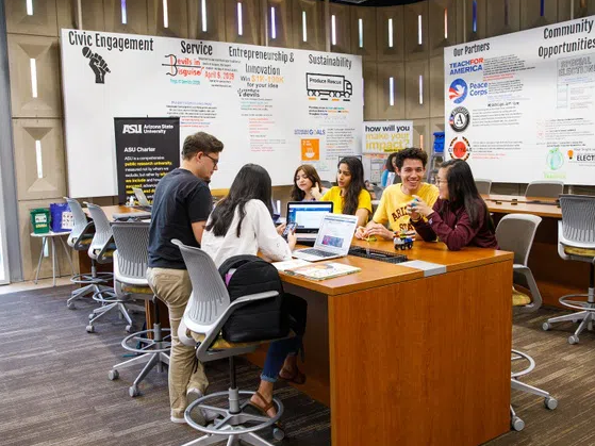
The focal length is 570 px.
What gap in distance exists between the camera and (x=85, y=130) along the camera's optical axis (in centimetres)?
703

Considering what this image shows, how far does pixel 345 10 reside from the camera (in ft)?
30.8

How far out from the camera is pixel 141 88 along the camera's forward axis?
739cm

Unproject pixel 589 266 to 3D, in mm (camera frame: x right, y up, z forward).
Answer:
(2722, -407, 5255)

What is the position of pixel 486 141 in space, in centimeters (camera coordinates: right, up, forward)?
(278, 120, 826)

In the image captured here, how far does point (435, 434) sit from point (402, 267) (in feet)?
2.66

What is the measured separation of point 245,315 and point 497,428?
1.52 m

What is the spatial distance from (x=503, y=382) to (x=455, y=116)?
6405 millimetres

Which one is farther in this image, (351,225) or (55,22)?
(55,22)

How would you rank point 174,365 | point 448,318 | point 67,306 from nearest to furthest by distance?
point 448,318 → point 174,365 → point 67,306

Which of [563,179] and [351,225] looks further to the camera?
[563,179]

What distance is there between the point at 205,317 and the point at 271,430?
35.1 inches

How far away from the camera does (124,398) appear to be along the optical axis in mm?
3643

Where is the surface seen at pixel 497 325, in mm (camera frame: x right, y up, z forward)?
(1024, -523, 2895)

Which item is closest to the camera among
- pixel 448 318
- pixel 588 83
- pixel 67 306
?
pixel 448 318

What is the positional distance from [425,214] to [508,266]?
0.56m

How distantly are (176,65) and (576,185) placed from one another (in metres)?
5.52

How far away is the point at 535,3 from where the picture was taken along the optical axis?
7.74m

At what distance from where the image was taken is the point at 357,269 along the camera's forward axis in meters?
2.65

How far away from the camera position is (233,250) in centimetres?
278

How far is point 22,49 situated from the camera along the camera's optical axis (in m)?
6.83

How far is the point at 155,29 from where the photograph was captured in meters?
7.69
